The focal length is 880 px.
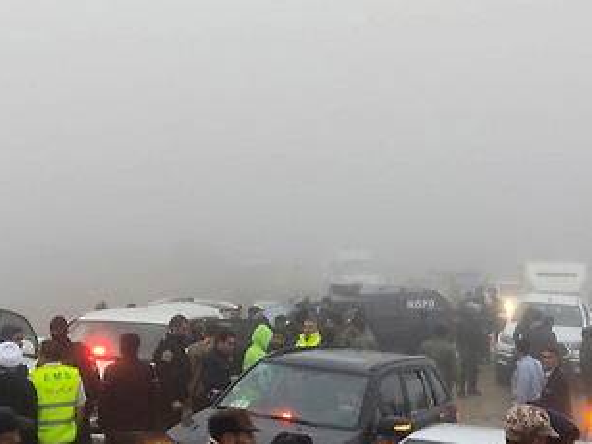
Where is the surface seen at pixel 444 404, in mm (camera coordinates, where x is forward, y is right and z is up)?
(8644, 1455, -1793)

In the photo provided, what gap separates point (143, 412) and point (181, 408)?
1.71 meters

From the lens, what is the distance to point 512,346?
17425mm

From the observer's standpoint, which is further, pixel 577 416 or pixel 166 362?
pixel 577 416

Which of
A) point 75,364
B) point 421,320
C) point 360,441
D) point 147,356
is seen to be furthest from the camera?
point 421,320

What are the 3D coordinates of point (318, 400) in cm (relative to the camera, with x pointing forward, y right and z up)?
(757, 19, -154)

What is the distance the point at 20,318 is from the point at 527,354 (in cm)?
646

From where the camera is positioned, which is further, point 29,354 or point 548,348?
point 29,354

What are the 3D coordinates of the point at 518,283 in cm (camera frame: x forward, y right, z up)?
(3263, 811, -228)

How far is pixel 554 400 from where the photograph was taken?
8.88m

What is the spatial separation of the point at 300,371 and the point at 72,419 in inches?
81.3

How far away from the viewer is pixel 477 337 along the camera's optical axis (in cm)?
1678

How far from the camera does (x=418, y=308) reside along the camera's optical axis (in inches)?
735

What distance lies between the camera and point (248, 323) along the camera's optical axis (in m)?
14.2

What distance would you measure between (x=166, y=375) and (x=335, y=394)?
2782mm

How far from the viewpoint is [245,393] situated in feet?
25.7

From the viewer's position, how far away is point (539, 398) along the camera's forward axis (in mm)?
9142

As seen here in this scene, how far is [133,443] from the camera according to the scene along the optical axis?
7.91m

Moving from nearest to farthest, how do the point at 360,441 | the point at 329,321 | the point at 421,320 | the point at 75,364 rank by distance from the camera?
the point at 360,441, the point at 75,364, the point at 329,321, the point at 421,320

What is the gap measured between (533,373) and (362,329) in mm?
4358

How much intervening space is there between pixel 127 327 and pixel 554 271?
1787cm

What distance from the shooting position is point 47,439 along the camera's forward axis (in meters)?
7.36

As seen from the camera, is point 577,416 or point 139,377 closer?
point 139,377
